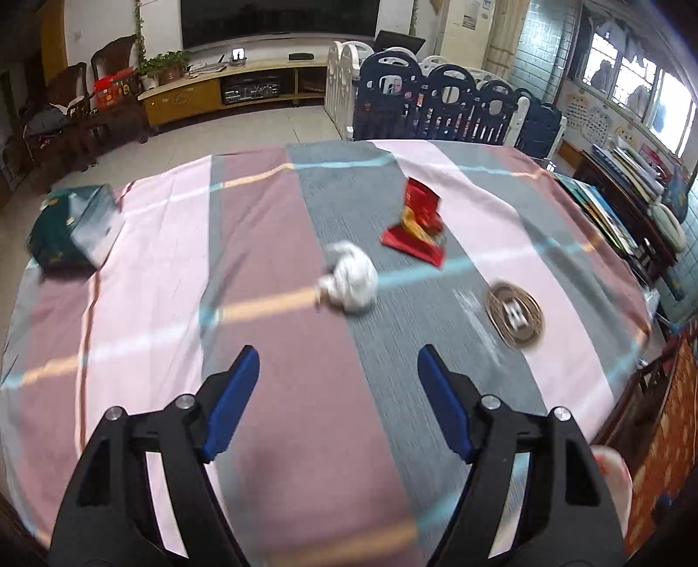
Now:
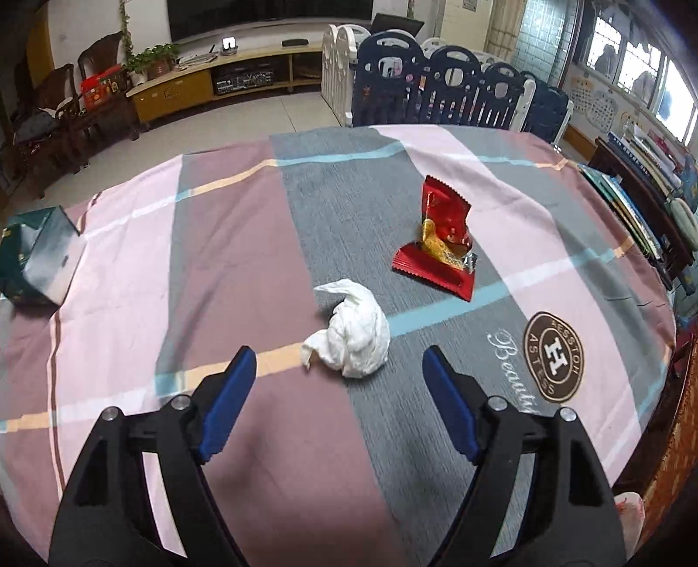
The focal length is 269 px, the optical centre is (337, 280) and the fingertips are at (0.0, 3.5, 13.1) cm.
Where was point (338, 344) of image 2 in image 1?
[341, 281]
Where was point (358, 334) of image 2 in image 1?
[356, 274]
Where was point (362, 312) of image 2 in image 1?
[358, 261]
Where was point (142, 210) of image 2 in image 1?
[179, 196]
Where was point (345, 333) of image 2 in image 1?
[346, 274]
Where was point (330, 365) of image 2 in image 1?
[335, 301]
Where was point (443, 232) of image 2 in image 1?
[420, 218]
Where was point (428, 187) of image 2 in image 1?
[409, 186]
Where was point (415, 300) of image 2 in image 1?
[397, 263]
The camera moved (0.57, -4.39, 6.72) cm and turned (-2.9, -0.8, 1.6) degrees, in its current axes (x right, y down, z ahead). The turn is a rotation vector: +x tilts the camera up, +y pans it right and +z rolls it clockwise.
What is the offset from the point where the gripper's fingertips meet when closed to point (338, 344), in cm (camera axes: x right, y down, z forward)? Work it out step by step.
Same point in image 1: (341, 281)
Lens distortion: small
Without the rotation = (341, 281) rotated by (2.9, 0.8, -1.6) degrees = (345, 267)
Parallax in y = 267 − 344 = -77 px
Pixels from centre = 267 − 280 = -13 px
Depth = (focal length × move down − pixels from centre × move ahead) ÷ parallax = (269 × (-4.39) − (-13) × 6.72) ÷ (-77) = (-1180.91 − (-87.36)) ÷ (-77) = -1093.55 ÷ (-77) = 14.2 cm
Right of the camera = (x − centre x) × depth ÷ focal length = (338 − 337) × 14.2 ÷ 269 = 0.1 cm
Down from the camera = (y − centre y) × depth ÷ focal length = (344 − 280) × 14.2 ÷ 269 = 3.4 cm
Offset = (right, down, depth) − fingertips = (0.1, 3.4, 14.2) − (0.0, 3.5, 13.1) = (0.1, -0.1, 1.1) cm
Between the fingers? maybe
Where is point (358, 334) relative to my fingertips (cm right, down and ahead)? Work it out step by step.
Same point in image 1: (356, 274)
Lens distortion: small
Without the rotation = (356, 274) rotated by (2.9, 0.8, -1.6) degrees = (359, 260)
Parallax in y = 260 − 334 = -74 px
Pixels from centre = 260 − 280 = -20 px
Depth = (focal length × move down − pixels from centre × move ahead) ÷ parallax = (269 × (-4.39) − (-20) × 6.72) ÷ (-74) = (-1180.91 − (-134.4)) ÷ (-74) = -1046.51 ÷ (-74) = 14.1 cm
Right of the camera = (x − centre x) × depth ÷ focal length = (358 − 337) × 14.1 ÷ 269 = 1.1 cm
Down from the camera = (y − centre y) × depth ÷ focal length = (334 − 280) × 14.1 ÷ 269 = 2.8 cm
Offset = (right, down, depth) − fingertips = (1.1, 2.8, 14.1) − (0.0, 3.5, 13.1) = (1.1, -0.7, 1.0) cm
Between the fingers? maybe
